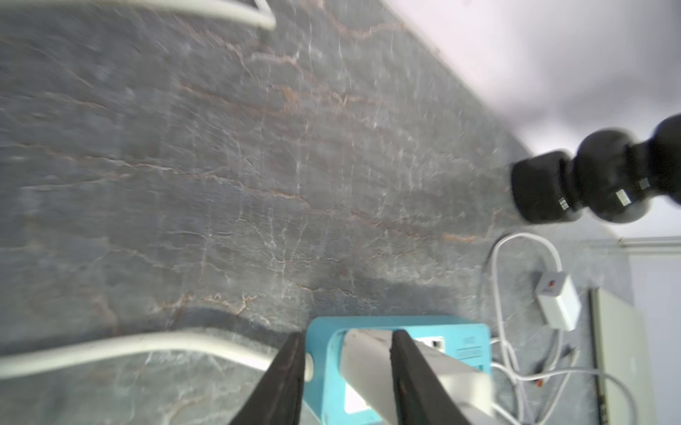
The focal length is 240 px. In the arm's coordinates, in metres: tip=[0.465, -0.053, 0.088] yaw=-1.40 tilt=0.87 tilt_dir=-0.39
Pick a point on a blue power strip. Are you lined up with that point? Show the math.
Blue power strip: pixel (464, 335)
Spot straight below the gripper: (343, 344)
Gap right in the picture: about 0.132 m
Gap up in the picture: about -0.020 m (measured parallel to the ground, though from here the point appears above the landing spot)
Picture right, in the arm's axes = (cos(yaw), sin(yaw)) = (cos(-1.40), sin(-1.40)) = (0.170, -0.985)
Picture up, in the arm's axes = (-sin(yaw), cos(yaw)) = (0.985, 0.170)
Move = gap right * picture right + gap up * picture up = 0.132 * (0.170, -0.985) + (-0.020) * (0.985, 0.170) = (0.003, -0.133) m
Target = tip + move = (0.465, -0.053) + (0.003, -0.133) = (0.468, -0.186) m
Distance to move = sqrt(0.003^2 + (-0.133)^2) = 0.133 m
Lined up (within 0.02 m)? 0.133 >= 0.02, so no
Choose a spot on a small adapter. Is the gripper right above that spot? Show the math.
Small adapter: pixel (557, 293)
Spot straight below the gripper: (343, 344)
Gap right in the picture: about 0.345 m
Gap up in the picture: about -0.001 m
Picture right, in the arm's axes = (cos(yaw), sin(yaw)) = (cos(-1.40), sin(-1.40)) = (0.170, -0.985)
Picture up, in the arm's axes = (-sin(yaw), cos(yaw)) = (0.985, 0.170)
Move = gap right * picture right + gap up * picture up = 0.345 * (0.170, -0.985) + (-0.001) * (0.985, 0.170) = (0.058, -0.340) m
Target = tip + move = (0.465, -0.053) + (0.058, -0.340) = (0.523, -0.393) m
Distance to move = sqrt(0.058^2 + (-0.340)^2) = 0.345 m
Lined up (within 0.02 m)? 0.345 >= 0.02, so no
